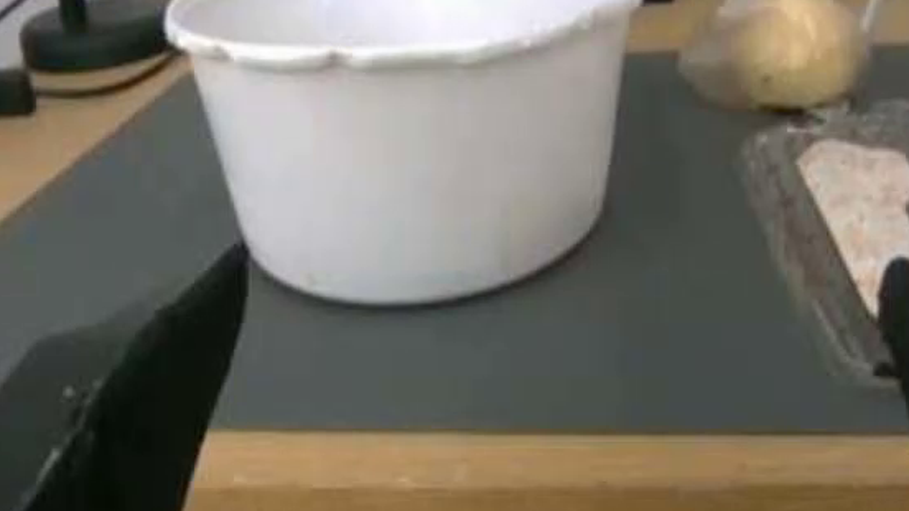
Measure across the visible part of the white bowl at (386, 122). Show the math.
Physical span: about 16.7 cm
Endpoints: (218, 152), (617, 81)
Span in pixels = sqrt((617 - 218)^2 + (152 - 81)^2) = 405 px
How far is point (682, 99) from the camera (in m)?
0.524
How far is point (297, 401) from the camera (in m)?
0.288
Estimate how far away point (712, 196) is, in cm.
41.1
